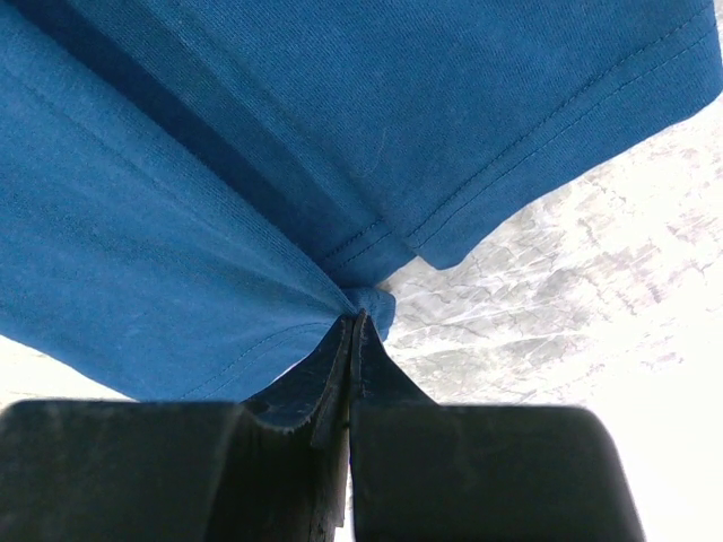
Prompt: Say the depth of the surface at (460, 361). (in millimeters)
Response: 229 mm.

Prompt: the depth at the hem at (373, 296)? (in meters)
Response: It's 0.167 m away.

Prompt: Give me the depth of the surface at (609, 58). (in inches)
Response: About 4.7 in from the camera.

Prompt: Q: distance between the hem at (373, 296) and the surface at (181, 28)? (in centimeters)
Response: Roughly 10.3 cm.

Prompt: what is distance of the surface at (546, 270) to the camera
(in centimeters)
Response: That's 18.9 cm.

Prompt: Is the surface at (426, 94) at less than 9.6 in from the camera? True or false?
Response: True

